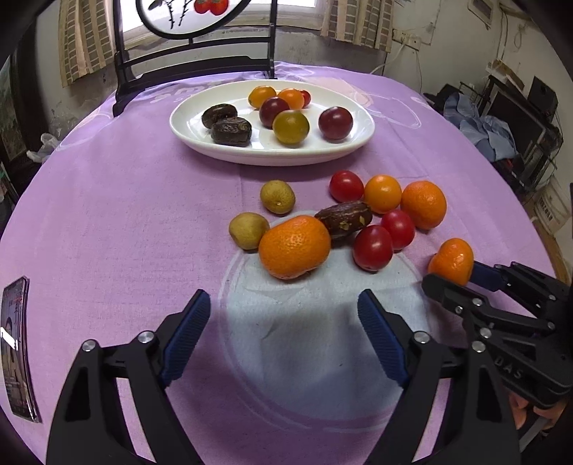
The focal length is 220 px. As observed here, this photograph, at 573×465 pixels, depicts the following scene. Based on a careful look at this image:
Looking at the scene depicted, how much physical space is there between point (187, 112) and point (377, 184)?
25.2 cm

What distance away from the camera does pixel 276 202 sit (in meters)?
0.164

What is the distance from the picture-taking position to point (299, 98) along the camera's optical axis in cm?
26.1

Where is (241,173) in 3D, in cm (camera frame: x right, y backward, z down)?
(-4.0, -20.2, -5.9)

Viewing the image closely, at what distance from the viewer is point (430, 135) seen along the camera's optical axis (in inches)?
11.89

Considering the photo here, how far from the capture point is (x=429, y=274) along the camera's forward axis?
0.129 m

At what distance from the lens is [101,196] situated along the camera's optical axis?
0.176 metres

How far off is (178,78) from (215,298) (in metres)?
0.483

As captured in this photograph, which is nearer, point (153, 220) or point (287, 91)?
point (153, 220)

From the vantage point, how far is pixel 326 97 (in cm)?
29.8

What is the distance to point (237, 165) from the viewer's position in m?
0.209

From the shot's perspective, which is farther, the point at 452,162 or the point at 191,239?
the point at 452,162

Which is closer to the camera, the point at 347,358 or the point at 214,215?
the point at 347,358

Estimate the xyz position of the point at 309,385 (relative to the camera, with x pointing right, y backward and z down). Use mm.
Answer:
(15, -105, 86)

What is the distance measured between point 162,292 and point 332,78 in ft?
1.722

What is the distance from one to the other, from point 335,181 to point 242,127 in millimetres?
108

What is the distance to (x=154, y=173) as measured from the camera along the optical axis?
0.649 ft
